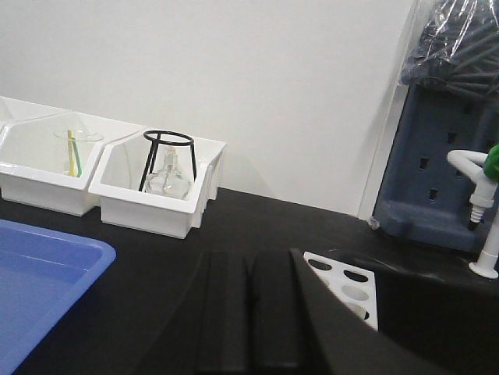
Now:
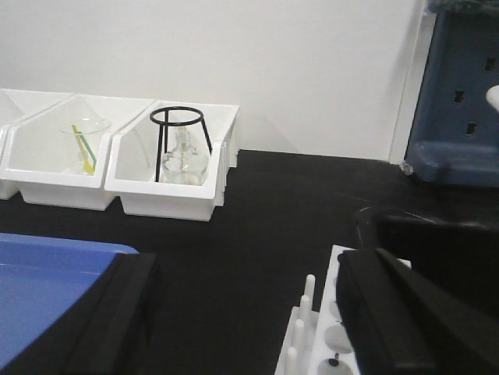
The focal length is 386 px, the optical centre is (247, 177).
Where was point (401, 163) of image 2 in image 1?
[368, 219]
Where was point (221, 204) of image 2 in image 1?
[198, 226]
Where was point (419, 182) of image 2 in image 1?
[385, 236]
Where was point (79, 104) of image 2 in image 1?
[75, 120]
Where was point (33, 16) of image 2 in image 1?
[47, 37]
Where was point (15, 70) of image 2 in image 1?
[18, 83]
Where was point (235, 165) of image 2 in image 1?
[214, 197]
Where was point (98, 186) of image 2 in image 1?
[82, 188]
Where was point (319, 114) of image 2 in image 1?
[298, 164]
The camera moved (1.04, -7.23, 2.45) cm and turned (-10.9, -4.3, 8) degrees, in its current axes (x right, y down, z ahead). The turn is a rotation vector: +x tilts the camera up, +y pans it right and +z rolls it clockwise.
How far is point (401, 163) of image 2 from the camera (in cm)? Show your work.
In image 1: (368, 219)
Lens distortion: small
Corrected for the turn = (368, 219) rotated by (10.9, 4.3, -8) degrees = (401, 126)
Parallax in y = 126 - 163 = -37 px
Pixels from centre = 126 - 177 = -51 px
Depth = (focal length * move down - pixels from centre * move ahead) / parallax = (386 * (-7.23) - (-51) * 2.45) / (-37) = (-2790.78 - (-124.95)) / (-37) = -2665.83 / (-37) = 72.0 cm
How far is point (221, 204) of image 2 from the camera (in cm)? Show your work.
In image 1: (198, 226)
Lens distortion: small
Corrected for the turn = (198, 226) rotated by (10.9, 4.3, -8) degrees = (230, 157)
Parallax in y = 157 - 204 = -47 px
Pixels from centre = 157 - 177 = -20 px
Depth = (focal length * move down - pixels from centre * move ahead) / parallax = (386 * (-7.23) - (-20) * 2.45) / (-47) = (-2790.78 - (-49)) / (-47) = -2741.78 / (-47) = 58.3 cm
